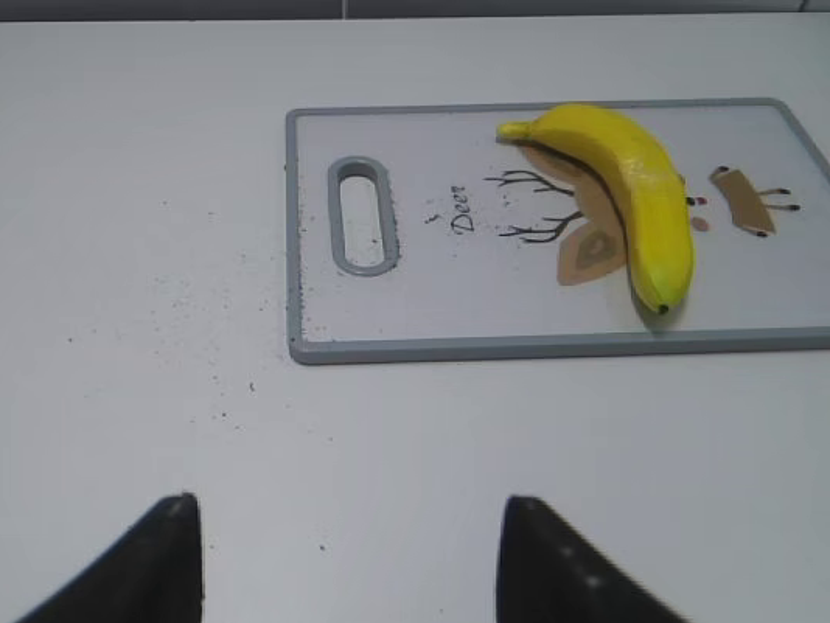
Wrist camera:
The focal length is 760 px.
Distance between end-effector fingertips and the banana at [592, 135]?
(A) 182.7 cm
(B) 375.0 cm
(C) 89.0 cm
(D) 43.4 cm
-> (D)
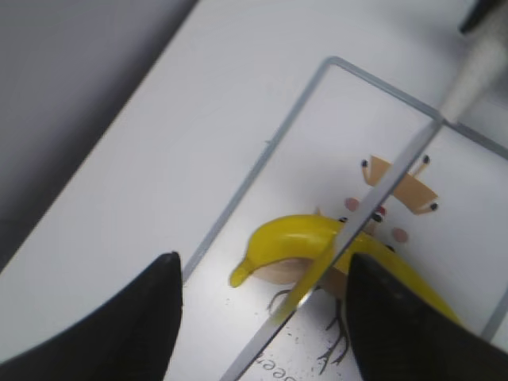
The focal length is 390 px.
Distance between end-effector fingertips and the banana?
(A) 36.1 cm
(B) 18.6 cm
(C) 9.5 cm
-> (B)
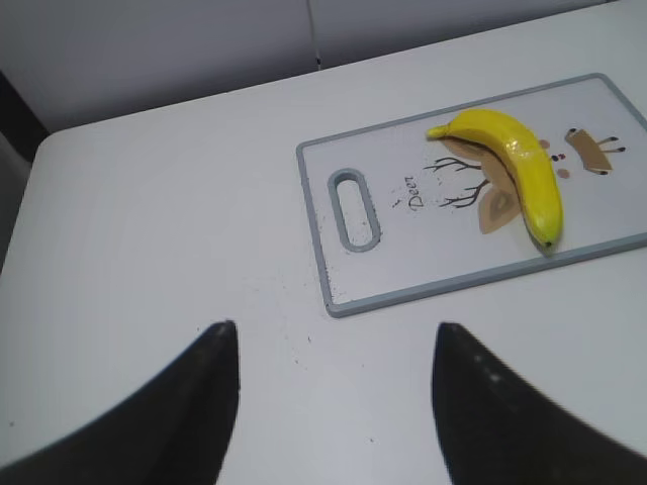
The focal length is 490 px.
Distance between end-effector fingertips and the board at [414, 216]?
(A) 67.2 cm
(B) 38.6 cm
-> (B)
